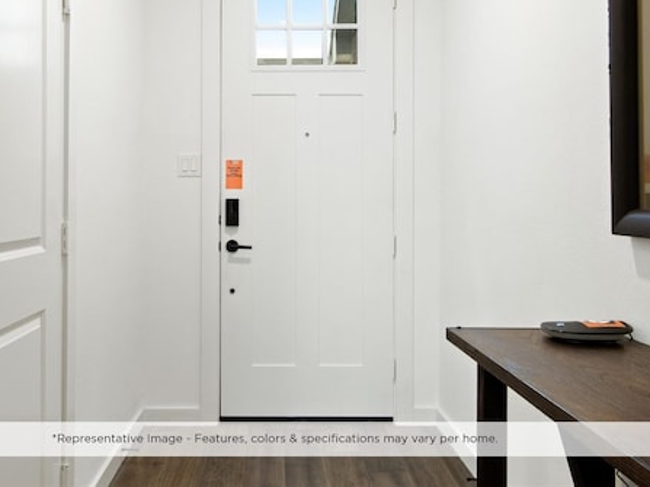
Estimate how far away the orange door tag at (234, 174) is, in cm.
313.1
